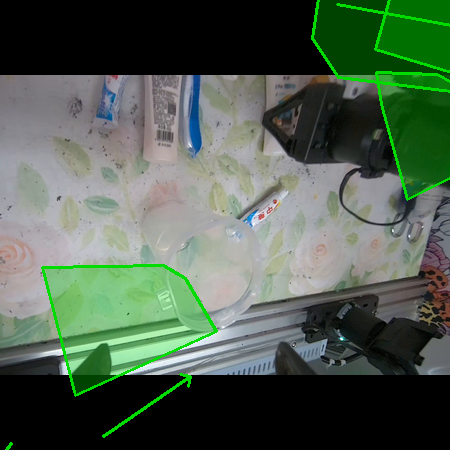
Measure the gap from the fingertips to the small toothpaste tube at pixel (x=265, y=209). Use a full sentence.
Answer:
The separation between the fingertips and the small toothpaste tube at pixel (x=265, y=209) measures 25.0 centimetres.
